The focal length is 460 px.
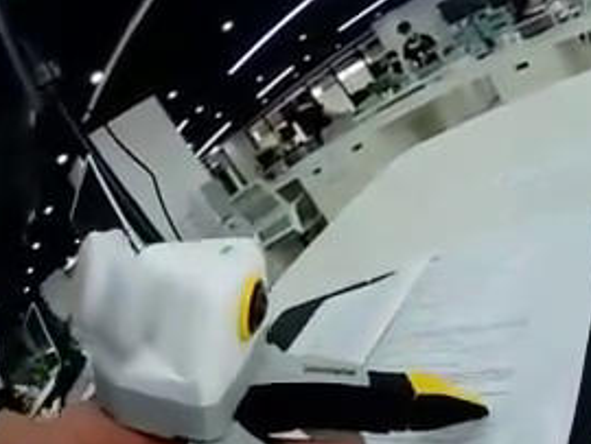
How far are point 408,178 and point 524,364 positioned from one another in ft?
2.40

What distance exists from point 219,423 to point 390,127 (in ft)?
9.42

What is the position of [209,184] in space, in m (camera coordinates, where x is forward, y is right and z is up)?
(4.111, -0.780, 0.348)

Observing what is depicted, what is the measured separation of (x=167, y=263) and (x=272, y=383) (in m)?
0.08

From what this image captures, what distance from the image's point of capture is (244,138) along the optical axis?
18.823ft

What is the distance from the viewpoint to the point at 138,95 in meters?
5.13

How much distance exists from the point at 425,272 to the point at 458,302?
0.321ft

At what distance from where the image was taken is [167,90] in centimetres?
544.3

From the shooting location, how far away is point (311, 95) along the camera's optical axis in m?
5.72

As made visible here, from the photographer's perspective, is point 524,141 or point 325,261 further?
point 325,261

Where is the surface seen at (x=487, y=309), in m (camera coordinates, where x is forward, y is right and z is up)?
(0.311, 0.138, -0.062)

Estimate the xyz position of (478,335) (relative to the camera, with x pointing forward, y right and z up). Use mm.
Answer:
(289, 123, -76)

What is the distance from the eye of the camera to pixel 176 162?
15.929 feet

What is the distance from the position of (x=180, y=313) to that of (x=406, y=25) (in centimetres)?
615.5

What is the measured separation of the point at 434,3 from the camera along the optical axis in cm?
540.8

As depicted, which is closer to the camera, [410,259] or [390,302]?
[390,302]

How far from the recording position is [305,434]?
23.1cm

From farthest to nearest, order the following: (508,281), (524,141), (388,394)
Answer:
(524,141)
(508,281)
(388,394)

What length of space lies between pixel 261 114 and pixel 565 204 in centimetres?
553.5

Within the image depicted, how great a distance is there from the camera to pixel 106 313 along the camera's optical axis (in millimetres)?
155

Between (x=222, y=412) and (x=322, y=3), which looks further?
(x=322, y=3)

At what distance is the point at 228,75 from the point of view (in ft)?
18.64

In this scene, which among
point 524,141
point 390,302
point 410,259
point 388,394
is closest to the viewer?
point 388,394
